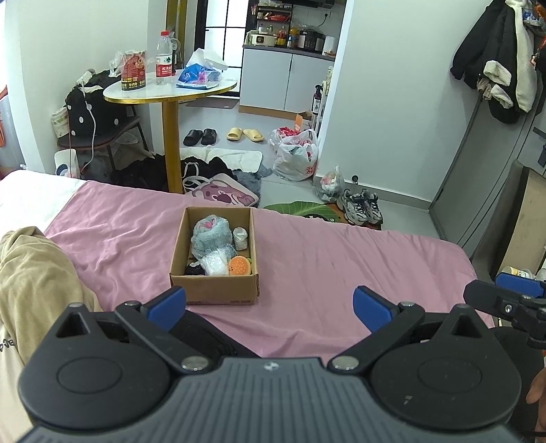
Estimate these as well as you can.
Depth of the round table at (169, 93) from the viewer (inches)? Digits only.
27.7

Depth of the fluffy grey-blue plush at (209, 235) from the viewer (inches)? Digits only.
20.3

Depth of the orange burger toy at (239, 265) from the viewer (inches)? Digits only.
19.6

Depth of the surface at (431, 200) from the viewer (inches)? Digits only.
62.7

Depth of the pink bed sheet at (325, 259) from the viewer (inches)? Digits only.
23.2

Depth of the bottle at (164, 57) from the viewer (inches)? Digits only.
28.8

